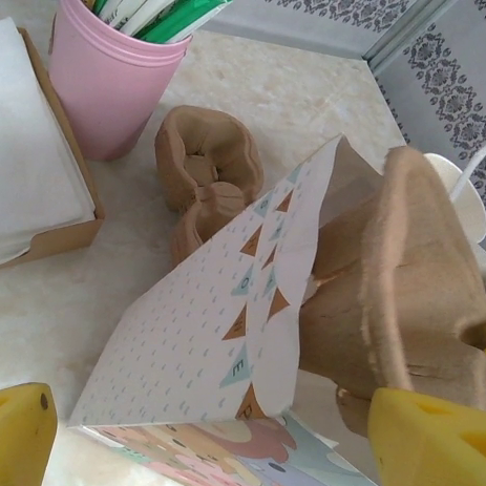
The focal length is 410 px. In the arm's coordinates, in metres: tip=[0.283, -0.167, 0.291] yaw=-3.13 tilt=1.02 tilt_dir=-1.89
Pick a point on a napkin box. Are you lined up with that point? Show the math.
Napkin box: pixel (72, 236)
Going straight down, the gripper lands at: (39, 448)
Offset right in the picture: about -0.008 m, after correcting for the viewing angle (in raw pixels, the point is right of the landing spot)
Offset up in the picture: about 0.164 m
Picture right, in the arm's axes = (cos(yaw), sin(yaw)) = (cos(-3.13), sin(-3.13)) = (-1.000, -0.012)
Picture up, in the arm's axes = (-sin(yaw), cos(yaw)) = (0.012, -1.000)
Move = offset right * picture right + offset up * picture up = -0.008 * (-1.000, -0.012) + 0.164 * (0.012, -1.000) = (0.010, -0.164) m
Target = tip + move = (0.283, -0.167) + (0.010, -0.164) = (0.293, -0.331) m
Length of the move = sqrt(0.010^2 + (-0.164)^2) = 0.164 m
Lined up (within 0.02 m)? 0.164 >= 0.02, so no
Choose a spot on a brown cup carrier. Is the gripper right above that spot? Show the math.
Brown cup carrier: pixel (210, 172)
Going straight down, the gripper lands at: (39, 448)
Offset right in the picture: about 0.119 m
Offset up in the picture: about 0.276 m
Picture right, in the arm's axes = (cos(yaw), sin(yaw)) = (cos(-3.13), sin(-3.13)) = (-1.000, -0.012)
Picture up, in the arm's axes = (-sin(yaw), cos(yaw)) = (0.012, -1.000)
Move = offset right * picture right + offset up * picture up = 0.119 * (-1.000, -0.012) + 0.276 * (0.012, -1.000) = (-0.116, -0.277) m
Target = tip + move = (0.283, -0.167) + (-0.116, -0.277) = (0.167, -0.444) m
Length of the move = sqrt((-0.116)^2 + (-0.277)^2) = 0.300 m
Lined up (within 0.02 m)? 0.300 >= 0.02, so no
